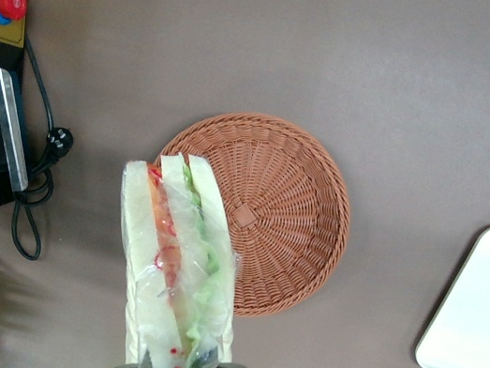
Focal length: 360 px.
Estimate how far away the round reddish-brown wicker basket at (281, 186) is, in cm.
50.6
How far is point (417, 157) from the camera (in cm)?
51.6
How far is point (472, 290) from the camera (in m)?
0.56
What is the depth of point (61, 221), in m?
0.60
